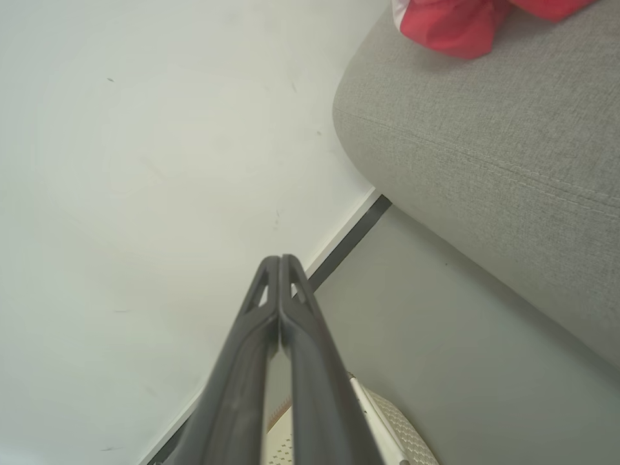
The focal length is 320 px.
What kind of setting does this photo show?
It shows an indoor room with a plain wall, a smooth grey floor and a piece of upholstered furniture.

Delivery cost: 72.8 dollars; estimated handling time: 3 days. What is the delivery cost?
The delivery cost is 72.8 dollars.

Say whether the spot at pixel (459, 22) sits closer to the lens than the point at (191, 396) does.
Yes.

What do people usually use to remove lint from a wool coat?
A lint roller or clothes brush

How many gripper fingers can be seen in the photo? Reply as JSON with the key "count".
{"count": 2}

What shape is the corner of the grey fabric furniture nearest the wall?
The corner is smoothly rounded.

